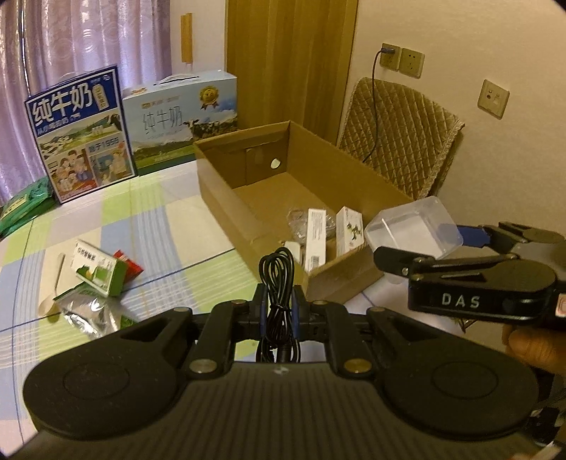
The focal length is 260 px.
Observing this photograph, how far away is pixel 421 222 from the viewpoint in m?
0.201

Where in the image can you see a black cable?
(276,283)

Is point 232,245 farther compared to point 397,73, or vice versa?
point 397,73

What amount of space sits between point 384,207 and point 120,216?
1.649 ft

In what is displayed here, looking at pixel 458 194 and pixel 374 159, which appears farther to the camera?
pixel 374 159

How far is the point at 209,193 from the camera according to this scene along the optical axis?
450 millimetres

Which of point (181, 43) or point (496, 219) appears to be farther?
point (181, 43)

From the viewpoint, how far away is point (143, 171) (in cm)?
57.5

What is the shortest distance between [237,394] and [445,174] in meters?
0.874

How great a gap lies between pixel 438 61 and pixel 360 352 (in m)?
0.870

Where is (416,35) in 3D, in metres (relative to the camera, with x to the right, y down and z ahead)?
(0.430, -0.607, 0.592)

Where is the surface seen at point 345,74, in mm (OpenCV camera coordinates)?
(248, -593, 886)

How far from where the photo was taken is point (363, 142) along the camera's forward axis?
88.5cm

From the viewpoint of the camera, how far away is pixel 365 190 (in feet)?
1.395

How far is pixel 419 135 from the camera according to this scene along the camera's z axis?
0.694 m

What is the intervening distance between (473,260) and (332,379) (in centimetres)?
12.1

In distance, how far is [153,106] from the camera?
492 millimetres

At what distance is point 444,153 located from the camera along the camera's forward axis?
2.081ft
